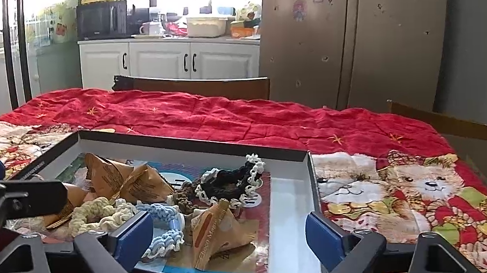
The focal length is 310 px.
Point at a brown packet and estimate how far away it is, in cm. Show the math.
Pixel: (217, 230)
Edge pixels: (199, 214), (222, 250)
Size in the image = sqrt((222 - 199)**2 + (250 - 214)**2) = 43 px
Actual size ~ 3.5 cm
Depth = focal length * actual size / size in the image = 310 * 3.5 / 43 = 25.2 cm
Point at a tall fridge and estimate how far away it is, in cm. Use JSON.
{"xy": [354, 3], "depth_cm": 122.2}
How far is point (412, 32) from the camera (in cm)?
119.9
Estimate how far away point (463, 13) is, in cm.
103.6
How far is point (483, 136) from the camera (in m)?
0.60
